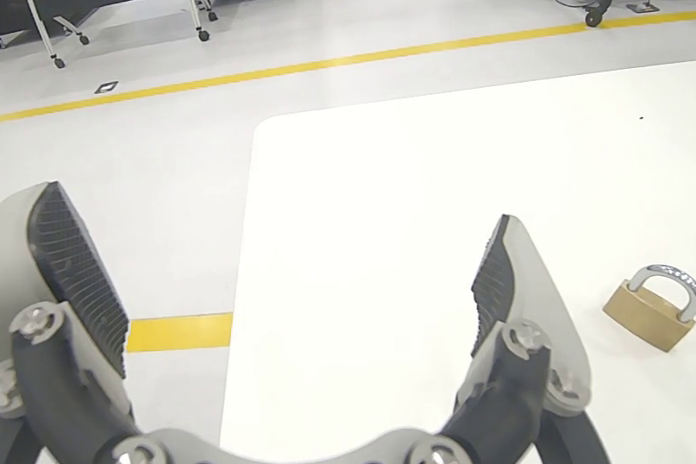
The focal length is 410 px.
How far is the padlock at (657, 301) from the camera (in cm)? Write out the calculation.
Actual span ≈ 4.5 cm
Opposite edges: (628, 280), (692, 327)
Apparent span = √((692 - 628)² + (327 - 280)²) = 79 px
Depth = focal length × actual span / apparent span = 410 × 4.5 / 79 = 23.4 cm
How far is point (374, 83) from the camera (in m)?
1.96
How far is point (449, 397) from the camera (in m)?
0.27
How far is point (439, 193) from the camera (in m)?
0.39
